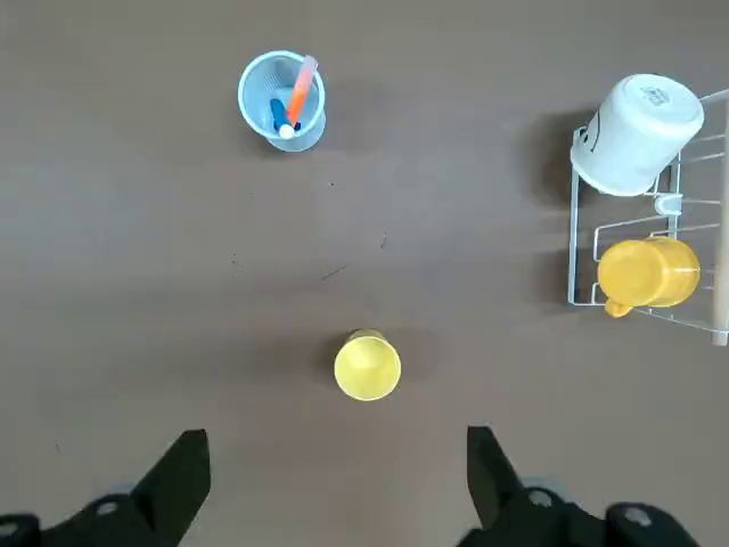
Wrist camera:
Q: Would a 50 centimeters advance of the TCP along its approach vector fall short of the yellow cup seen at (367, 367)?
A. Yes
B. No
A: B.
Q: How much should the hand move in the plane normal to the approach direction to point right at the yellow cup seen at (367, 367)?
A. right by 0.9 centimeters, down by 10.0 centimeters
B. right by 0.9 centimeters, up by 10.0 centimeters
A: A.
